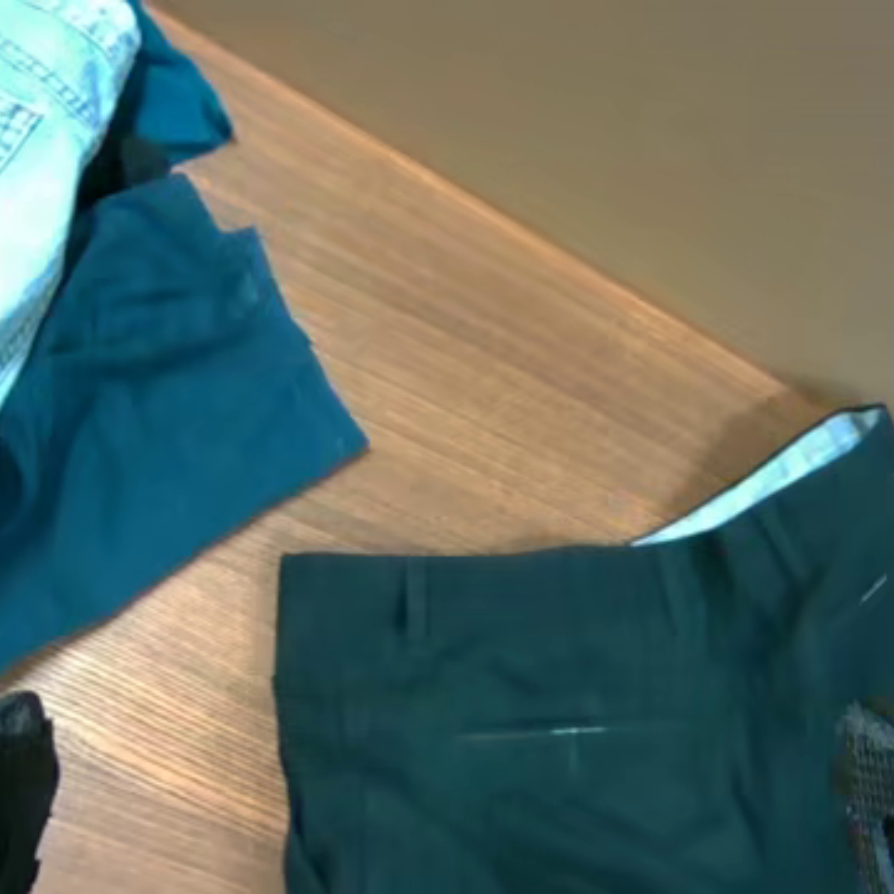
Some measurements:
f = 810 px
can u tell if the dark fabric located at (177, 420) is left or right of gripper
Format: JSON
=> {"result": "left"}
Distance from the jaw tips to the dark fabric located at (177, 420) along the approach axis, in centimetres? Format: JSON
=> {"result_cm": 28.8}
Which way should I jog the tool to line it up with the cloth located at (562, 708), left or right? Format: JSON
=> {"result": "right"}
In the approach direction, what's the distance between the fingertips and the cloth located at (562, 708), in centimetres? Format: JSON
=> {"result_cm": 24.2}
